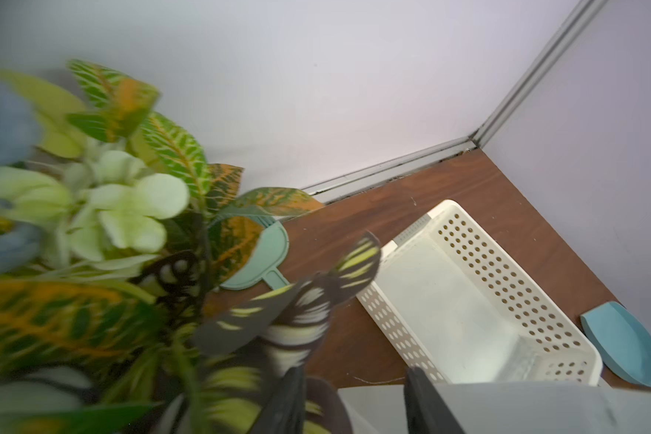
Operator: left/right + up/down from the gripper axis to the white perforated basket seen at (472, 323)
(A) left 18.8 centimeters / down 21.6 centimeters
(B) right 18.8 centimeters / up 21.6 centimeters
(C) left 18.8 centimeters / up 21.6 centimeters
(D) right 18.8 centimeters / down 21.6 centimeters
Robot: D
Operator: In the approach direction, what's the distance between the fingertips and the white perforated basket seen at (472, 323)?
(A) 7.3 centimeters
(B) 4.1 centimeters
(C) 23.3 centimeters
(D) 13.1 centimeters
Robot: C
